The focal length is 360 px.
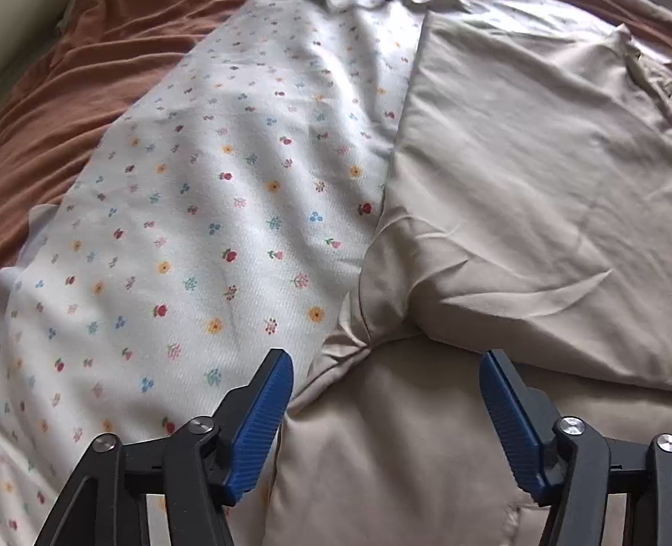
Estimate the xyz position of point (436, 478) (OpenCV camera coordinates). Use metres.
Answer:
(0.036, 0.079, 0.116)

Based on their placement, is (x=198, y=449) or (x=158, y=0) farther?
(x=158, y=0)

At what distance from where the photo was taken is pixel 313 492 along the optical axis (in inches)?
4.42

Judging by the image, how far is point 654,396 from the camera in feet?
0.386

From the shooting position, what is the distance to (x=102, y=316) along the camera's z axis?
15.8 centimetres

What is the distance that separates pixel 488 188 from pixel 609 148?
0.423 feet

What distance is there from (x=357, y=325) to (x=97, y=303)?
141mm

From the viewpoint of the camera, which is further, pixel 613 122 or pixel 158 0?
pixel 158 0

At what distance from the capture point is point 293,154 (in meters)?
0.201

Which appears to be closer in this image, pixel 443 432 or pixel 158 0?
pixel 443 432

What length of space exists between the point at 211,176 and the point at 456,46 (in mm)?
226

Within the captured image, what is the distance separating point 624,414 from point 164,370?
0.698 feet

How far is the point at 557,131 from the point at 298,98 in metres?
0.186

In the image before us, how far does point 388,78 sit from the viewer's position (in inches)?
9.17

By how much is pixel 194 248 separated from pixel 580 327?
0.634 ft

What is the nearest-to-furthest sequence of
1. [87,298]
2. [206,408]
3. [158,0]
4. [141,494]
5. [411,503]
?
[141,494] → [411,503] → [206,408] → [87,298] → [158,0]

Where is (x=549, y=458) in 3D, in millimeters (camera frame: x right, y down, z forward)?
(46, 42, 60)

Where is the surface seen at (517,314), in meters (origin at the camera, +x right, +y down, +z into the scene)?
(0.074, 0.018, 0.131)

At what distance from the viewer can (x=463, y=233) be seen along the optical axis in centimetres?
15.0

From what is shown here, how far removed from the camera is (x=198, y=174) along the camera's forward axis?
195mm

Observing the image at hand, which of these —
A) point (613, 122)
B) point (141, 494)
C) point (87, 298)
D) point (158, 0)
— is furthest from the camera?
point (158, 0)

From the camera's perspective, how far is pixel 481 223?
15.6cm

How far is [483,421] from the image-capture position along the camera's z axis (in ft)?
0.408
